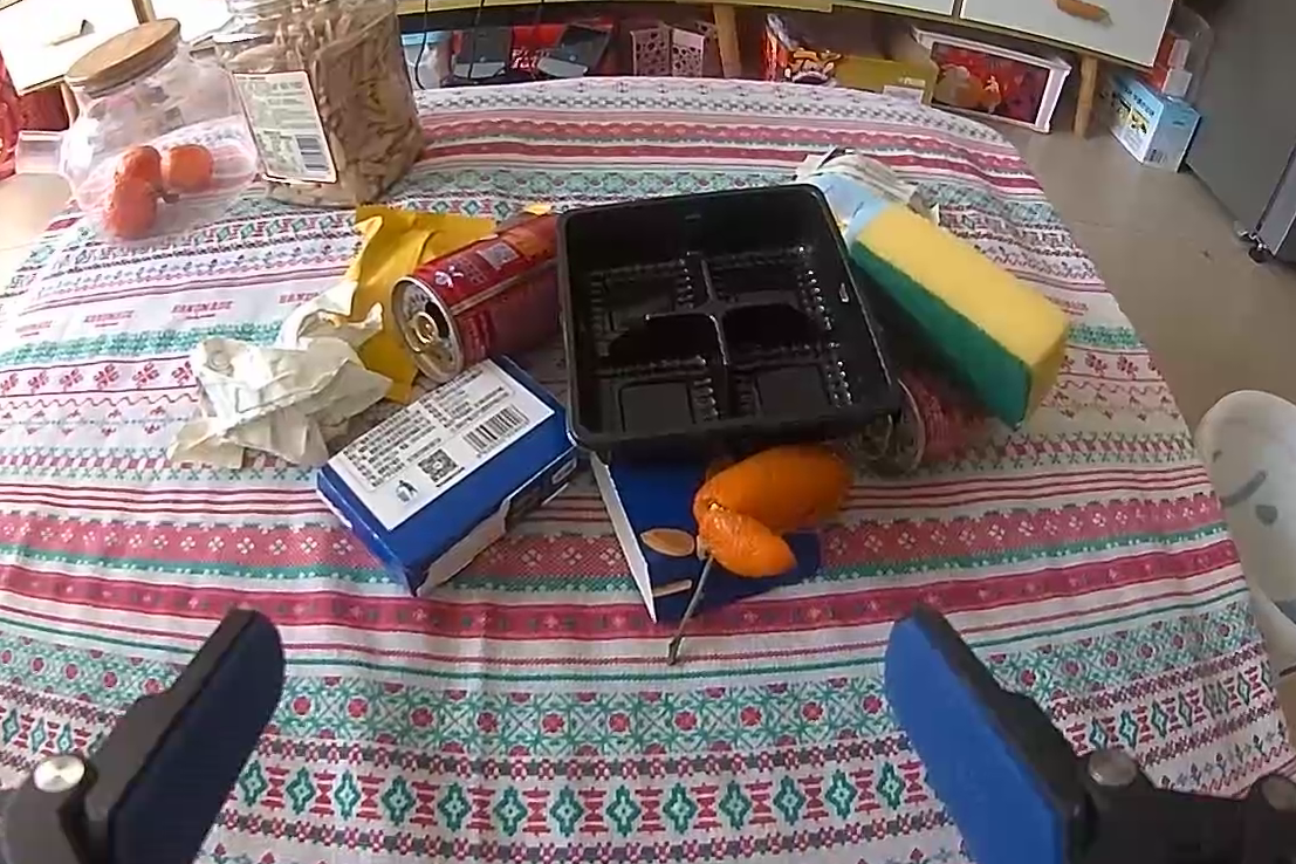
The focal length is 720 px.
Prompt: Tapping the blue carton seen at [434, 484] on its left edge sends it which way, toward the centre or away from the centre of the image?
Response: toward the centre

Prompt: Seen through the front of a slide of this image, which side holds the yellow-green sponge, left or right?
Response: right

